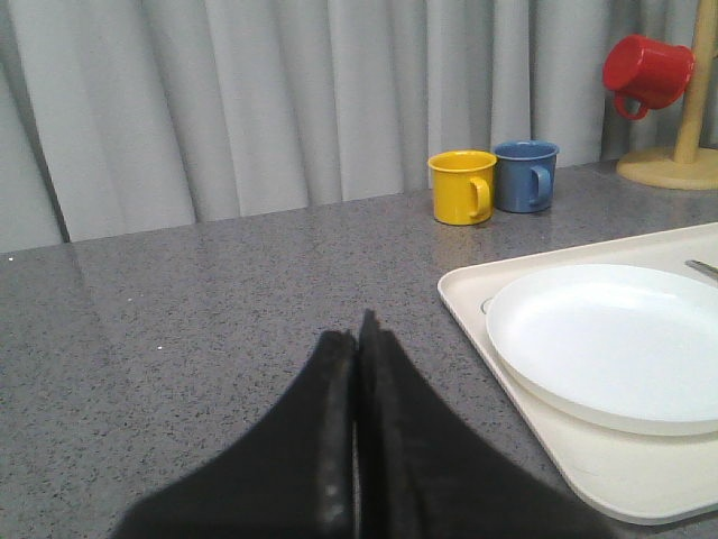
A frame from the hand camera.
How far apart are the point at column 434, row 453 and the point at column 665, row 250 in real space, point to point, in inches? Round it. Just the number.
21
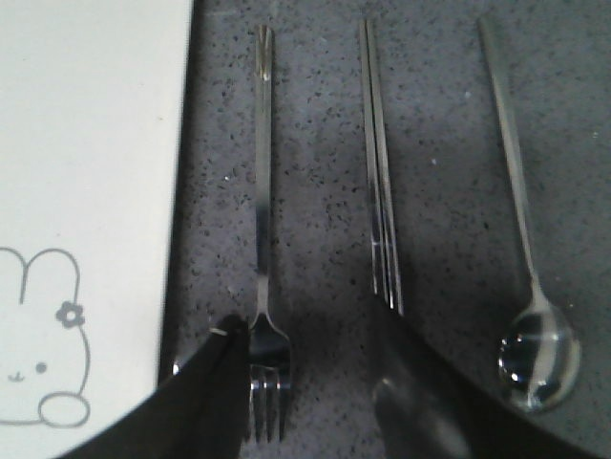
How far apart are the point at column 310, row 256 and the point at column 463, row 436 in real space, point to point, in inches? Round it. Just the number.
6
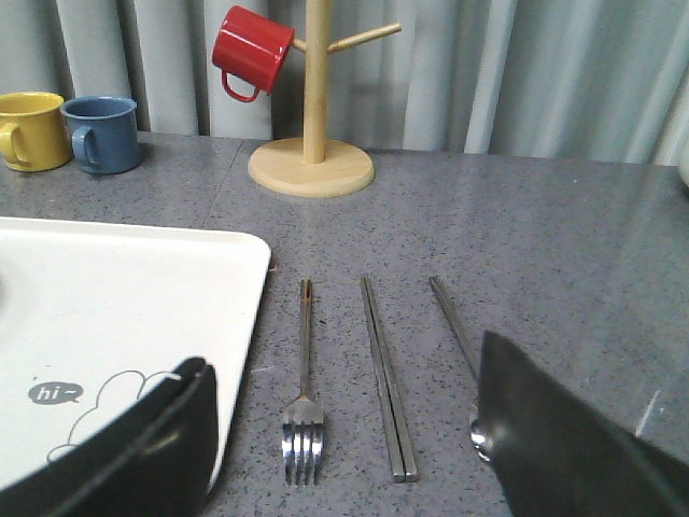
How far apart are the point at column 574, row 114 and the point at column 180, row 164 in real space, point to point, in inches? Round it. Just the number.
20
